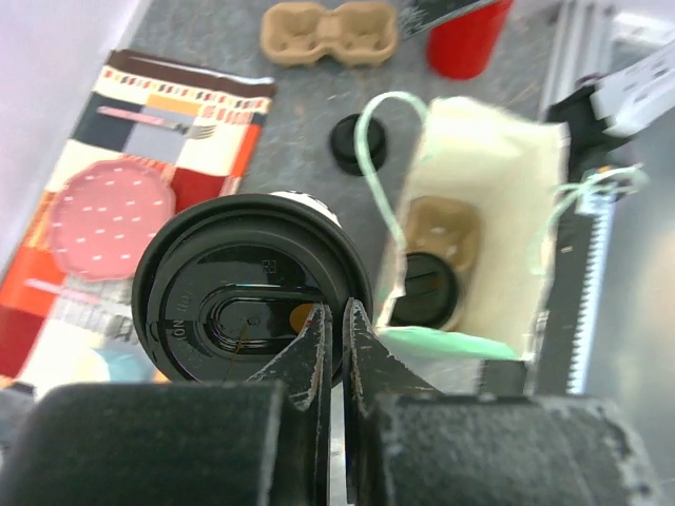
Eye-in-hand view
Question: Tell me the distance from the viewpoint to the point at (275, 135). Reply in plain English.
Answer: The point at (275, 135) sits 664 mm from the camera.

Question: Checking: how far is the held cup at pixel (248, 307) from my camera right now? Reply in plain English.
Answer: The scene depth at the held cup at pixel (248, 307) is 150 mm.

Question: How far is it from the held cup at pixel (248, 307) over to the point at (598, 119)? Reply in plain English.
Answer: The distance of the held cup at pixel (248, 307) from the point at (598, 119) is about 501 mm.

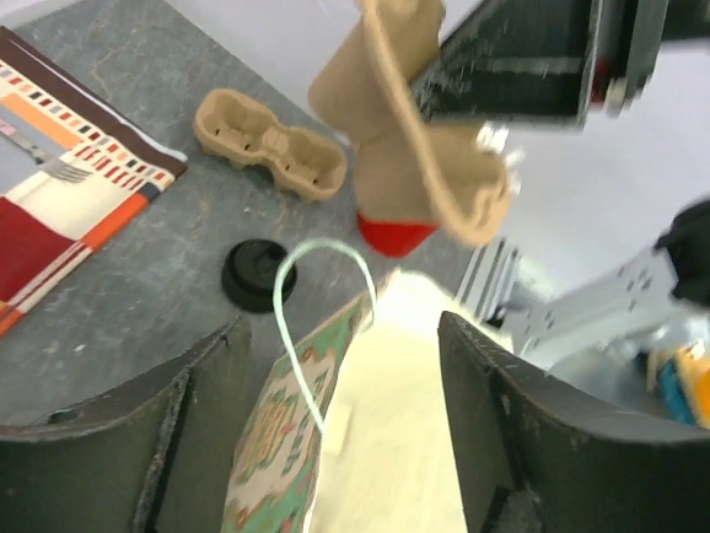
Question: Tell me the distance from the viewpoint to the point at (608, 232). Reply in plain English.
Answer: The point at (608, 232) sits 777 mm from the camera.

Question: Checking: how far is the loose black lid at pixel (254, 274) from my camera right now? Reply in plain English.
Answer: The scene depth at the loose black lid at pixel (254, 274) is 564 mm.

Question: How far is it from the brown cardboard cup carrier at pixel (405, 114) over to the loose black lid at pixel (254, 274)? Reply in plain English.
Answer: The distance of the brown cardboard cup carrier at pixel (405, 114) from the loose black lid at pixel (254, 274) is about 443 mm.

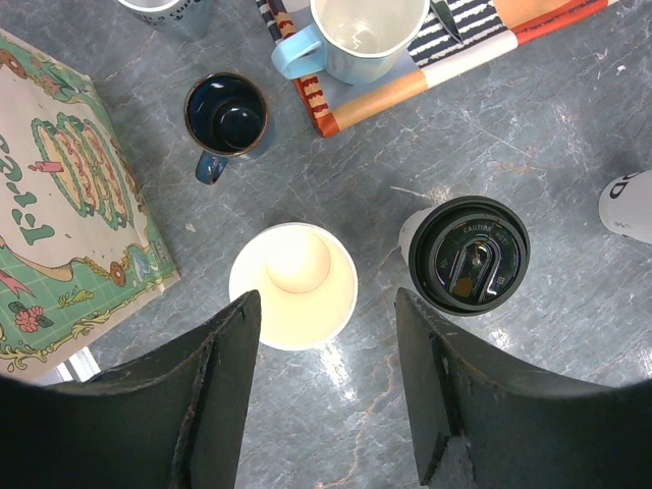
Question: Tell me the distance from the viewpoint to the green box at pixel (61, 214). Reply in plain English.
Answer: The green box at pixel (61, 214) sits 242 mm from the camera.

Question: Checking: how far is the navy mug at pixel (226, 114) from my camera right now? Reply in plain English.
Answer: The scene depth at the navy mug at pixel (226, 114) is 365 mm.

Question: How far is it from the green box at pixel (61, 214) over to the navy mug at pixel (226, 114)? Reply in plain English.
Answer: The distance of the green box at pixel (61, 214) from the navy mug at pixel (226, 114) is about 174 mm.

